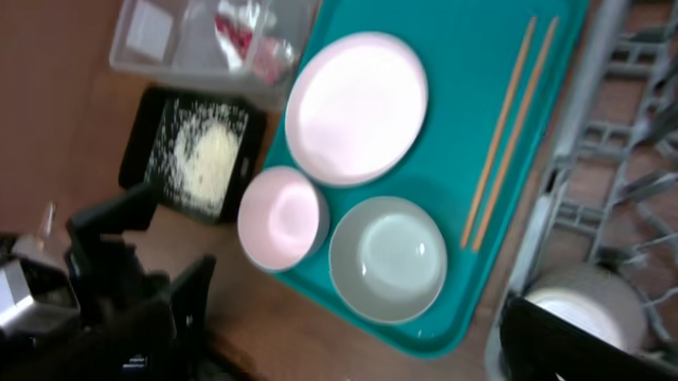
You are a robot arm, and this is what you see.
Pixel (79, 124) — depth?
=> 0.782 metres
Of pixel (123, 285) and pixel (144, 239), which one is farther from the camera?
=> pixel (144, 239)
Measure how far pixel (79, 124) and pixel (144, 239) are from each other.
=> 0.393 metres
